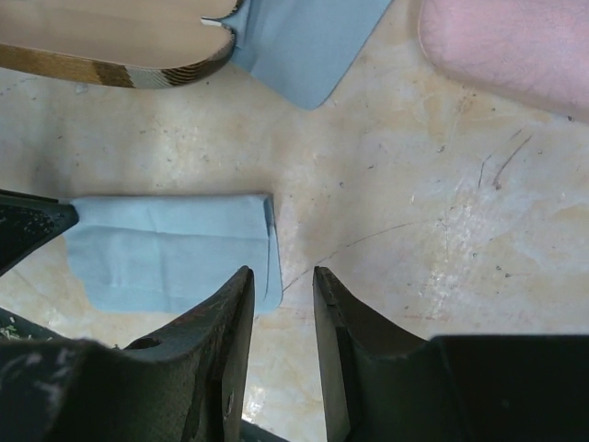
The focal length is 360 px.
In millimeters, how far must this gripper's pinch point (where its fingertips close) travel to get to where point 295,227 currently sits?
49

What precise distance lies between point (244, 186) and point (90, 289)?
0.420ft

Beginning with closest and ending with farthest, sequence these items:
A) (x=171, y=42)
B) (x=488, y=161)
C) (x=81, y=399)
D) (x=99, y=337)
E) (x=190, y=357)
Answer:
(x=81, y=399) → (x=190, y=357) → (x=488, y=161) → (x=171, y=42) → (x=99, y=337)

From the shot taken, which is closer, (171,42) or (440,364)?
(440,364)

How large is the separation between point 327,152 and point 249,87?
5.3 centimetres

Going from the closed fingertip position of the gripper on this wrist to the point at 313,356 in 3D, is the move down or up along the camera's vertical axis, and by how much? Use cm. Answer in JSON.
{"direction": "down", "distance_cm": 5.5}

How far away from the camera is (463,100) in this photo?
6.52 inches

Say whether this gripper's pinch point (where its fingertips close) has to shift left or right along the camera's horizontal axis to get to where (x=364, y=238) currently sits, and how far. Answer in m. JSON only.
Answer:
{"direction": "right", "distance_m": 0.040}

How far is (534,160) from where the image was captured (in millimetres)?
163

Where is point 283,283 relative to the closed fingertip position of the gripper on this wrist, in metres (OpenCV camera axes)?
(-0.002, 0.013, 0.052)

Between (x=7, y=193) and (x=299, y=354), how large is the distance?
183 mm

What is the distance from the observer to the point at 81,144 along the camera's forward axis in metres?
0.22

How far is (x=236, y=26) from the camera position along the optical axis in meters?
0.18

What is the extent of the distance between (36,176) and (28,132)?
2.8 cm

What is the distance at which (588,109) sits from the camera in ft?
0.43

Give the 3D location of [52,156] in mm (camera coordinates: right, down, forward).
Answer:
(-151, -43, 223)

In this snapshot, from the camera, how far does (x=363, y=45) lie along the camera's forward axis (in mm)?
172

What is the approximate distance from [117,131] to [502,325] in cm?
23.4

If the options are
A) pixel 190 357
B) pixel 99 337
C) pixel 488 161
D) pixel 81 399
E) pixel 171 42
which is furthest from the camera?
pixel 99 337

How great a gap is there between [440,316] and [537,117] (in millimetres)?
104

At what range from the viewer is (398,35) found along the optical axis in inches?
6.59

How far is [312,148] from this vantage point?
0.18 m

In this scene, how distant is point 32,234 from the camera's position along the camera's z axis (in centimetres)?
20.1

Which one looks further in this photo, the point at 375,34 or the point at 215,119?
the point at 215,119

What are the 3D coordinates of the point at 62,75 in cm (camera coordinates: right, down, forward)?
(-10.1, -6.5, 15.5)

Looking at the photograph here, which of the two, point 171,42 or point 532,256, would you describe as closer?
point 532,256

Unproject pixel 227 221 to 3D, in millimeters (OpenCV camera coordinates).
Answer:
(-37, -1, 202)
